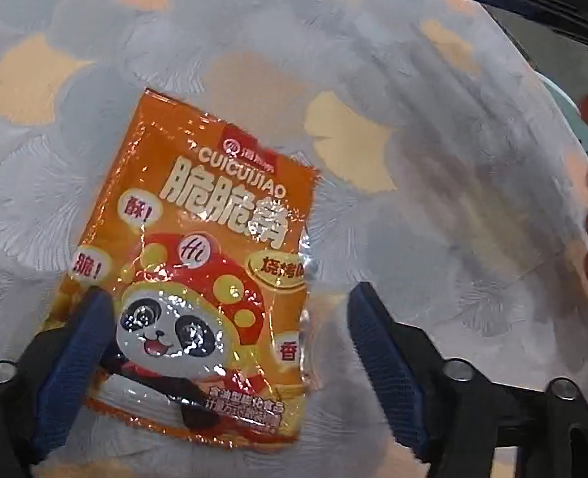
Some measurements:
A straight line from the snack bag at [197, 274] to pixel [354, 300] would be 5 cm long.
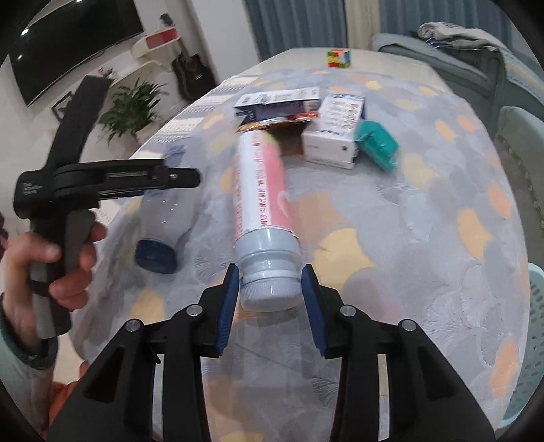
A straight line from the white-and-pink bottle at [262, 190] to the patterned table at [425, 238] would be 15 cm long.
